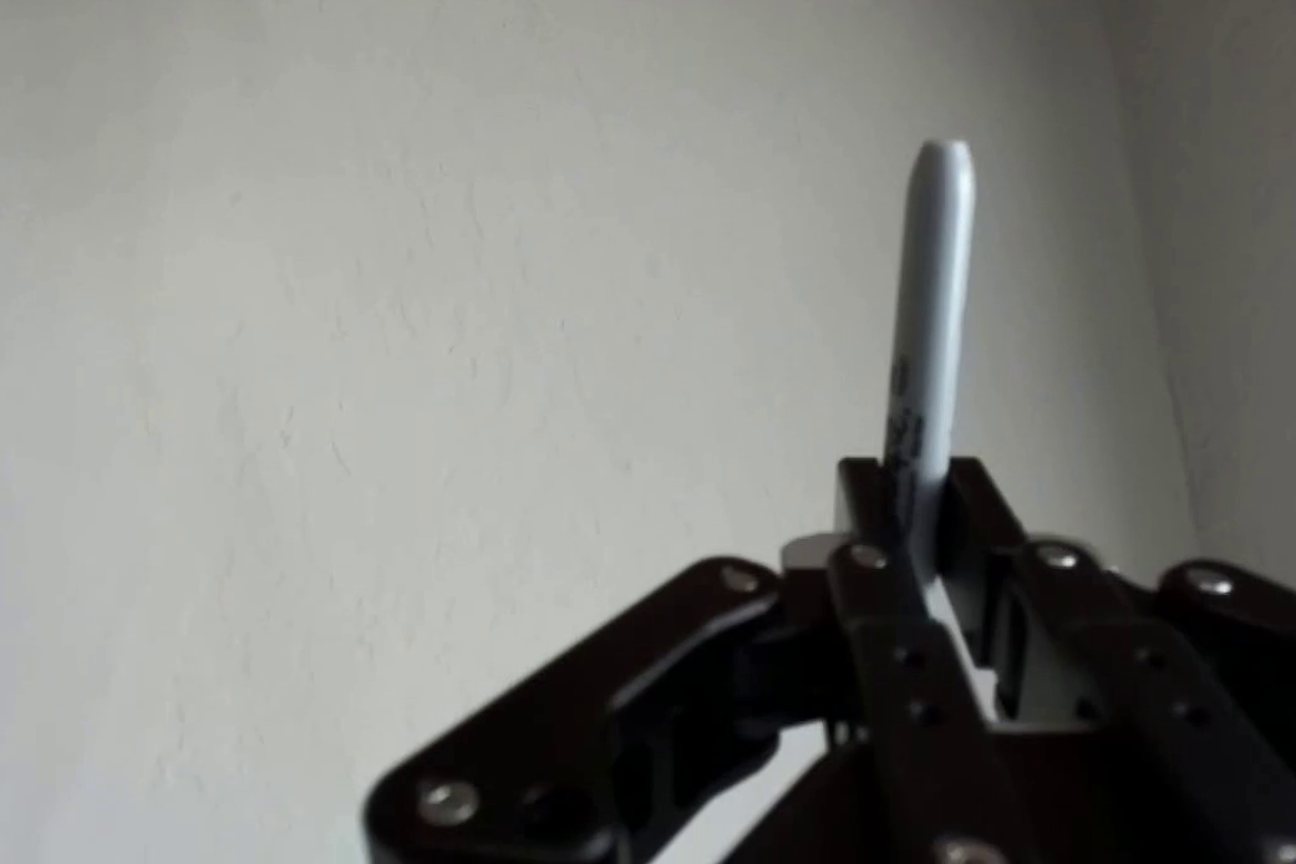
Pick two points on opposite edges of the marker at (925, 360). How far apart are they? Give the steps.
True size ≈ 1.1 cm
Edges: (893, 358), (959, 364)
Apparent size = √((959 − 893)² + (364 − 358)²) = 66 px
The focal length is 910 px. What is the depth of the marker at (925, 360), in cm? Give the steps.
Distance = focal length × true size / apparent size = 910 × 1.1 / 66 = 15.2 cm
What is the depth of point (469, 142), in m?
0.406
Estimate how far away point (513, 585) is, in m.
0.406
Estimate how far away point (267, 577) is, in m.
0.354
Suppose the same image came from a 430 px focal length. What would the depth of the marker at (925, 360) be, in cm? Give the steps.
Distance = focal length × true size / apparent size = 430 × 1.1 / 66 = 7.2 cm
